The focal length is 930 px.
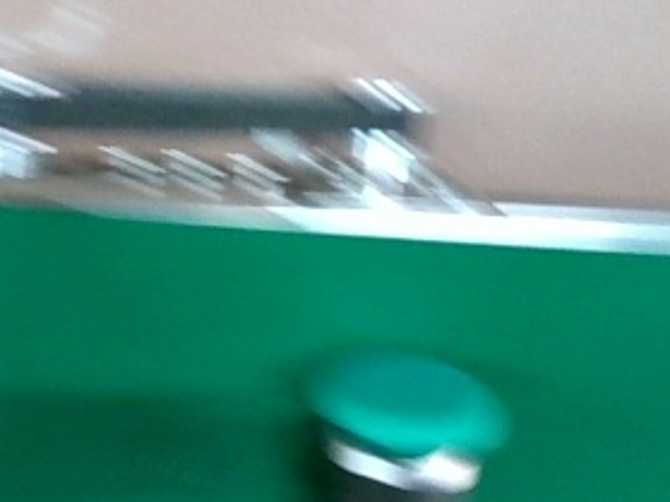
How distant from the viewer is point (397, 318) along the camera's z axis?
224 millimetres

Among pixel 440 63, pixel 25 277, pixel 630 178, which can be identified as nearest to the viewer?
pixel 25 277

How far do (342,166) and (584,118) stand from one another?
0.097m

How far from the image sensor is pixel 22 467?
21.7 centimetres

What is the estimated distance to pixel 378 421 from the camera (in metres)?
0.218

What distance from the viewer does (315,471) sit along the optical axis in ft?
0.759

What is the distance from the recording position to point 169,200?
20.4cm

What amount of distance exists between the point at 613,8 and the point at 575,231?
0.316 ft

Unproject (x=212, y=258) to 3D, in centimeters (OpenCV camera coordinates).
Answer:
(-2.8, 0.2, 21.0)

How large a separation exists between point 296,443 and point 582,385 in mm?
73

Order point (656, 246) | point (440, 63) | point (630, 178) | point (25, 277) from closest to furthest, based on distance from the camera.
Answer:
point (25, 277)
point (656, 246)
point (440, 63)
point (630, 178)

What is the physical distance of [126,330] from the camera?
21.2cm

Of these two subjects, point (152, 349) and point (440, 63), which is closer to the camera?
point (152, 349)

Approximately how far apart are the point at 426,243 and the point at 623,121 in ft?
0.371

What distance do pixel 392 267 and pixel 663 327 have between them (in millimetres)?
72

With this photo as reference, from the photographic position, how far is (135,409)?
0.715ft

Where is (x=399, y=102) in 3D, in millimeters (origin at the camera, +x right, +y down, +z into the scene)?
(17, -39, 244)

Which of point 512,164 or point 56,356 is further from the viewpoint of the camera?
point 512,164

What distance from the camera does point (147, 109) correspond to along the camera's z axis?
211mm

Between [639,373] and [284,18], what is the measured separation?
13.5 centimetres

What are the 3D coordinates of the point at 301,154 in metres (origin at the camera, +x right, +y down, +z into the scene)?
(-0.009, -0.024, 0.233)

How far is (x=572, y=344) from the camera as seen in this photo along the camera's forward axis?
235mm

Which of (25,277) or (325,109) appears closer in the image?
(25,277)
